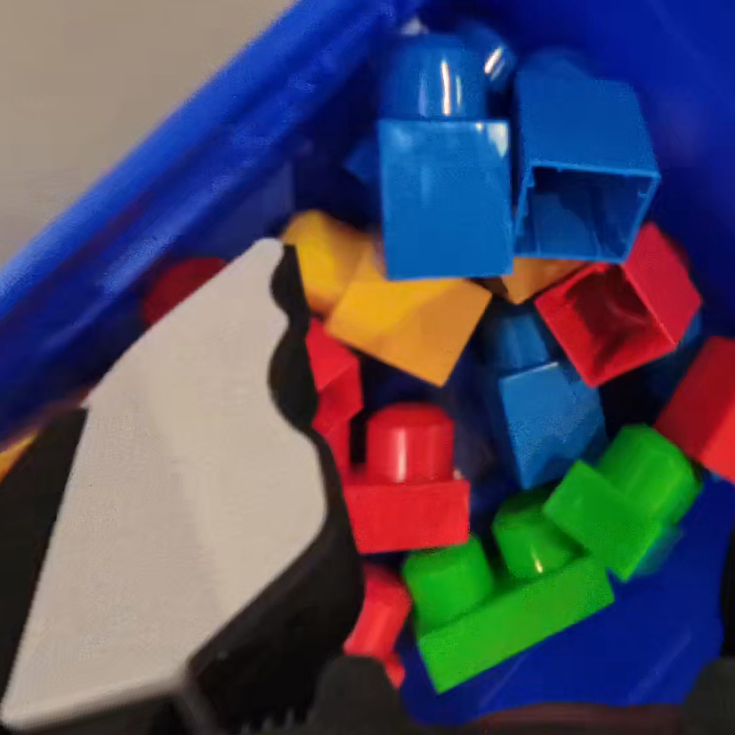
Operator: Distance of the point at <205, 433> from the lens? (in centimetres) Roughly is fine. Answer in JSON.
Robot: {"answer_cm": 9}
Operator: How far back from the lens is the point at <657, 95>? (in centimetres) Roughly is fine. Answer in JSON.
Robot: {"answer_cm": 17}
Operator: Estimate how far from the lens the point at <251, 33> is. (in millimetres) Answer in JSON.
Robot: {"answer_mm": 213}
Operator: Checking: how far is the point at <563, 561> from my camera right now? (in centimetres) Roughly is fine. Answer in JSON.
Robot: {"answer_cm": 23}
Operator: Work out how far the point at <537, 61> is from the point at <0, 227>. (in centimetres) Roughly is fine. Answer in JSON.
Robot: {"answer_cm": 15}
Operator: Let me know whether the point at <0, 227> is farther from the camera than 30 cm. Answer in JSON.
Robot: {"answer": false}
